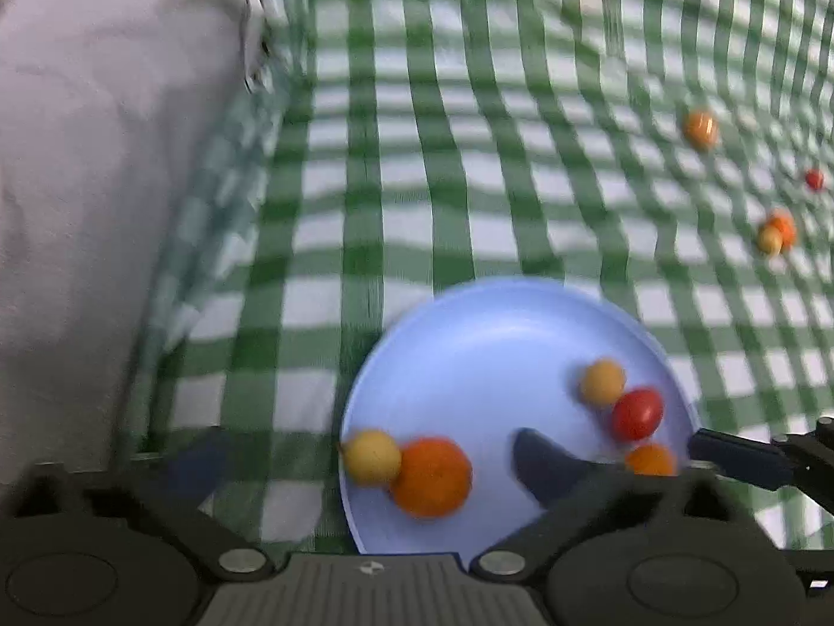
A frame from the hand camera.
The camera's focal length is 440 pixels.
<question>What's the actual width across the round yellow-tan fruit at [372, 454] (millimeters)?</question>
<answer>25 millimetres.</answer>
<question>Which of these is closer to the viewer: the blue plate or the green-and-white checked cloth?</question>
<answer>The blue plate.</answer>
<question>Say how far the blue plate at [487, 360] is from the round yellow-tan fruit at [372, 454]. Report lengths in millimeters.</question>
<answer>92 millimetres.</answer>
